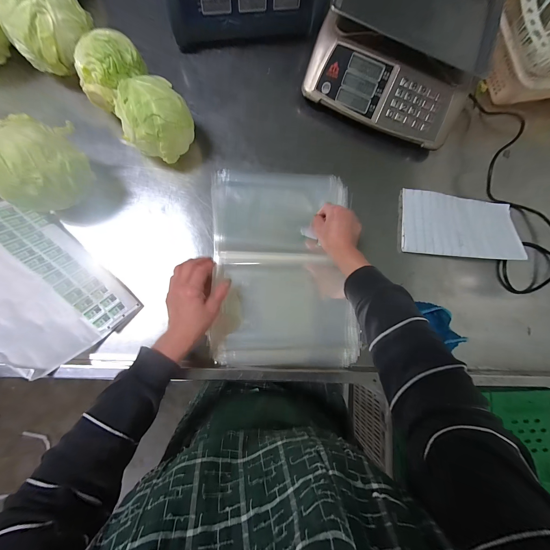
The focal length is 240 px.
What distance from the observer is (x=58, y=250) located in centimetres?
40.9

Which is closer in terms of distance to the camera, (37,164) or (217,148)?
(37,164)

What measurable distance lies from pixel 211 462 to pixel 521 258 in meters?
0.710

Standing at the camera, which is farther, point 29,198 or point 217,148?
point 217,148

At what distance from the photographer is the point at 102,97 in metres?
0.413

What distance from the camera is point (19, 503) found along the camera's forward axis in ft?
0.727

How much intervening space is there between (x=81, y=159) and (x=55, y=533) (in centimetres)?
46.5

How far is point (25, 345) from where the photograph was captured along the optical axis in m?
0.394

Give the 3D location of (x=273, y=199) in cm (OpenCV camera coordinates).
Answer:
(-0.2, -15.5, 49.3)

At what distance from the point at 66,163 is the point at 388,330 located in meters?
0.521

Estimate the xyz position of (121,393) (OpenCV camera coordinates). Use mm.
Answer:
(-190, 145, 297)

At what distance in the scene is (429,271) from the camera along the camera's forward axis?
53.2 cm

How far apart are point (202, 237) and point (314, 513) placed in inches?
16.72

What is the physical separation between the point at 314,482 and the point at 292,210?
429mm

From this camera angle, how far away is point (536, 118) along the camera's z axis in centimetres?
62.8

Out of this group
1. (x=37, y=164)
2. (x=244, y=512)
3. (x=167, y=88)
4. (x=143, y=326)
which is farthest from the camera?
(x=143, y=326)

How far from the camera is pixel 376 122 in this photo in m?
0.525

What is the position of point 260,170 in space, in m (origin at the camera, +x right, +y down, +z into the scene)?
(-0.029, -0.217, 0.501)

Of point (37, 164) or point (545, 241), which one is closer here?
point (37, 164)

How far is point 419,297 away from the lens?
1.749 ft

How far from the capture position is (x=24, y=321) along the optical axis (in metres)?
0.403

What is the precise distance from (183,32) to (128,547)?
0.739 m

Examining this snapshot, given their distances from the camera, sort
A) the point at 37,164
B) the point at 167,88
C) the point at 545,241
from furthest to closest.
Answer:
the point at 545,241
the point at 167,88
the point at 37,164
